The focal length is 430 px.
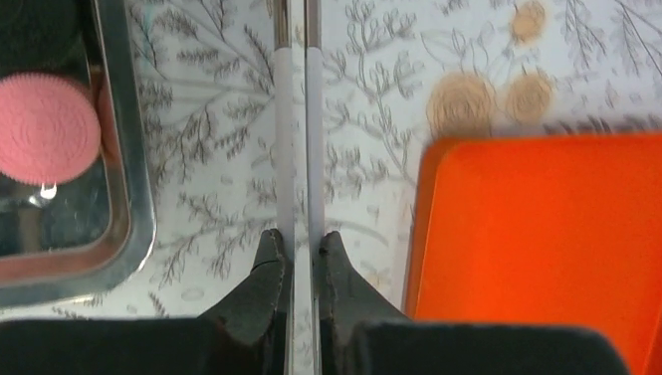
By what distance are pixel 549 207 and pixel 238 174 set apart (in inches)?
7.18

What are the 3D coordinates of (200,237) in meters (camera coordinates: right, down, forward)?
(-0.063, 0.024, 0.204)

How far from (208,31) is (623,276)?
0.984 ft

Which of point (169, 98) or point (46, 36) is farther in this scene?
point (169, 98)

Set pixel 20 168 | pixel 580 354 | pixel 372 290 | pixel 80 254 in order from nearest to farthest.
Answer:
pixel 580 354 → pixel 372 290 → pixel 20 168 → pixel 80 254

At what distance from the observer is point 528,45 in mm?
226

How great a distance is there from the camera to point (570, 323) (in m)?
0.29

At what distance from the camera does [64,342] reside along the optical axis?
1.24 inches

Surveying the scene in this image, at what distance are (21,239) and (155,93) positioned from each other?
87 mm

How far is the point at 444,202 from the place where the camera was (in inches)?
9.30

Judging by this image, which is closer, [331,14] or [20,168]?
[20,168]

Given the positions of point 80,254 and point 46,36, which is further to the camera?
point 80,254

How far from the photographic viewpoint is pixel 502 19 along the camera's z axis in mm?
218

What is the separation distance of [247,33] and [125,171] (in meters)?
0.08

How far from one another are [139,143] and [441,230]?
161mm

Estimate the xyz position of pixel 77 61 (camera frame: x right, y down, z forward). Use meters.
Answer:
(-0.100, -0.050, 0.163)

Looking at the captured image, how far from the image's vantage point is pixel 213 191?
199 millimetres

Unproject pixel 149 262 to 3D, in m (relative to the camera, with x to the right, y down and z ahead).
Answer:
(-0.086, 0.036, 0.200)

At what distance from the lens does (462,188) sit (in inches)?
9.35

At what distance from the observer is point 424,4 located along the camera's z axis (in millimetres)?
204

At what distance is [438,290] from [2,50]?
23.7 centimetres

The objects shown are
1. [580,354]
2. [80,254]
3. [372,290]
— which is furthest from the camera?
[80,254]

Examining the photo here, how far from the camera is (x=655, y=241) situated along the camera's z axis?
294mm
